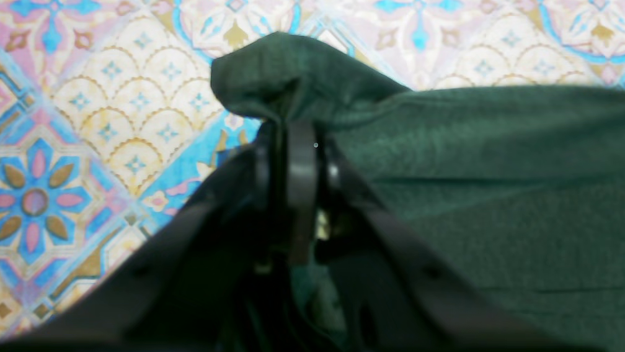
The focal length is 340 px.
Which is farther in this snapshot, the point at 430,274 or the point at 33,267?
the point at 33,267

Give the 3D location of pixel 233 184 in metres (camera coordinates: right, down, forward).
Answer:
(-0.021, 0.002, 0.090)

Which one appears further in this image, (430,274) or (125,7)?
(125,7)

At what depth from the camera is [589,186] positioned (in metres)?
0.205

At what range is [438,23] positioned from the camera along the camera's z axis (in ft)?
0.744

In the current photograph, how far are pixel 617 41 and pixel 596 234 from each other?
0.436 ft

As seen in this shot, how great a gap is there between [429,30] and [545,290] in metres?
0.176

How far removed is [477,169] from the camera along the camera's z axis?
0.199 meters

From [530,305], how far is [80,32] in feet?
1.092

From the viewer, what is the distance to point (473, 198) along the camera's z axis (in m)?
0.202

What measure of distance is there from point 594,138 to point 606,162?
1.6cm

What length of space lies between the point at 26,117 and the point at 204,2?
5.58 inches

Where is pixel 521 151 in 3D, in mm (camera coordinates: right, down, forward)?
(120, -14, 200)

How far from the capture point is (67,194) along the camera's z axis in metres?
0.208

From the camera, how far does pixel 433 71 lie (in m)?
0.224

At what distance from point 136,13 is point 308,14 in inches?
4.59

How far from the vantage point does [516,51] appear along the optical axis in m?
0.228

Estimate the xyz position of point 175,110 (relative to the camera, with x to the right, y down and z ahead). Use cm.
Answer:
(-8.9, -4.2, 21.3)

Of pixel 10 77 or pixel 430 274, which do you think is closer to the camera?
pixel 430 274

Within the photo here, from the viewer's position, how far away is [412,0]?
22.7 centimetres

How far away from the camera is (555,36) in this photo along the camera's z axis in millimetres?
230
